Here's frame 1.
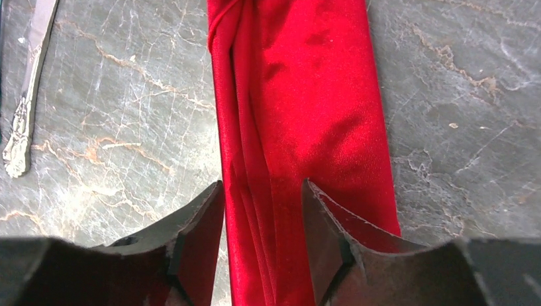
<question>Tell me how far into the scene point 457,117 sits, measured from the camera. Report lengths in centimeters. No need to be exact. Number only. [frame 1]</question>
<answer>14</answer>
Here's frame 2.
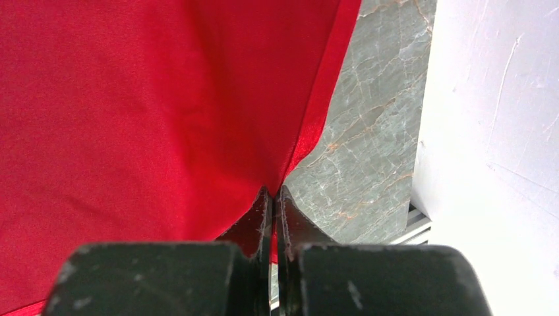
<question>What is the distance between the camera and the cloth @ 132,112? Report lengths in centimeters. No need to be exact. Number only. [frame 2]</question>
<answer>17</answer>
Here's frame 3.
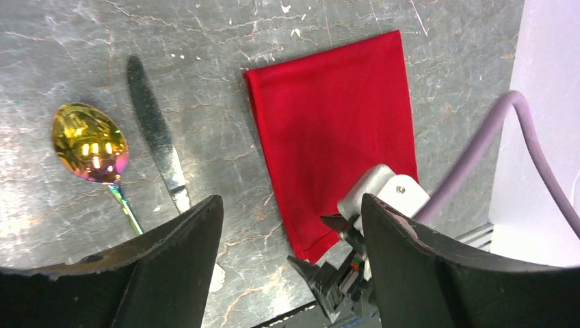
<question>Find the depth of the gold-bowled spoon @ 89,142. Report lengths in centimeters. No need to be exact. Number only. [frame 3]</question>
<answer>19</answer>
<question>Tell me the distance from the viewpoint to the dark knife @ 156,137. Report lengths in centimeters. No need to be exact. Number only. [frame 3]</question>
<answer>25</answer>
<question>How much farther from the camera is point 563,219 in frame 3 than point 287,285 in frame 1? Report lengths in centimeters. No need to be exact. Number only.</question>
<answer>47</answer>
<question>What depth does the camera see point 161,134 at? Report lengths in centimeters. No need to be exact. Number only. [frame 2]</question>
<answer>18</answer>
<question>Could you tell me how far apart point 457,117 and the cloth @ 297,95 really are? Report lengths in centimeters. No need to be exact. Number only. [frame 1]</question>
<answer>8</answer>
